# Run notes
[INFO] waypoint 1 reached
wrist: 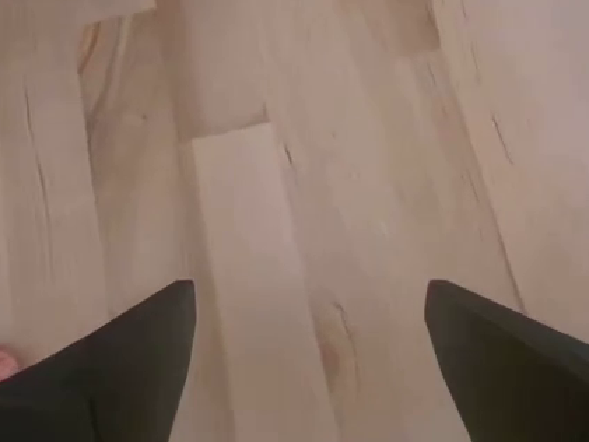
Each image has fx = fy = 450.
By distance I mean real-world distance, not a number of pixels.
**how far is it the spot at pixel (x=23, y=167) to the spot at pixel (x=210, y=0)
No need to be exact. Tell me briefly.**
Just about 132 millimetres.

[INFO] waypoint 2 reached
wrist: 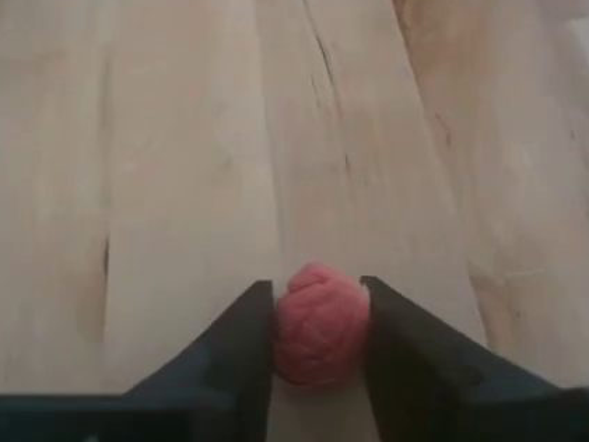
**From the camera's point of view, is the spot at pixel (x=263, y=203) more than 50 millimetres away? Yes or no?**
yes

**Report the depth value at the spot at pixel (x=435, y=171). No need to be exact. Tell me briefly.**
Estimated at 125 millimetres.

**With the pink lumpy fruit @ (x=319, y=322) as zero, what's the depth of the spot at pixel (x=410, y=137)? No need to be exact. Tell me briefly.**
36 millimetres more distance.

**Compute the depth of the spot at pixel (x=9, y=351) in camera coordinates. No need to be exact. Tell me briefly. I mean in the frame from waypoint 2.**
About 112 millimetres from the camera.

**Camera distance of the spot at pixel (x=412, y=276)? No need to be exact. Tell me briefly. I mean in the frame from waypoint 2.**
114 millimetres or so.

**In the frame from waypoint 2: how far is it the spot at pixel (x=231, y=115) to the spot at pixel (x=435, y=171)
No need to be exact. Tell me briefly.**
approx 61 millimetres

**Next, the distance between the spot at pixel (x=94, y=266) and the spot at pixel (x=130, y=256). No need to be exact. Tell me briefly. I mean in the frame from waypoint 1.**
Close to 18 millimetres.

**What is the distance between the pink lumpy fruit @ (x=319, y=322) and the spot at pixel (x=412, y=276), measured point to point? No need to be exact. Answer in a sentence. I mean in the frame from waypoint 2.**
My estimate is 32 millimetres.

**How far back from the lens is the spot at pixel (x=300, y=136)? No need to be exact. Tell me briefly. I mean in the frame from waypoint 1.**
Somewhere near 224 millimetres.

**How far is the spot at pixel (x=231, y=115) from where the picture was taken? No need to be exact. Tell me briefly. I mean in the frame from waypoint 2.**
Around 135 millimetres.

